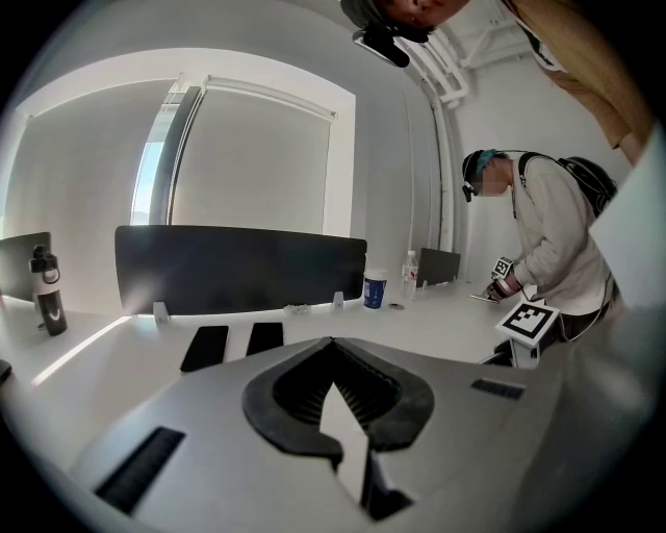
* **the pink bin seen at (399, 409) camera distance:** Pink bin not found
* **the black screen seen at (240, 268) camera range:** 38.5 centimeters
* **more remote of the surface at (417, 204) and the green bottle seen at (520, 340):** Not found
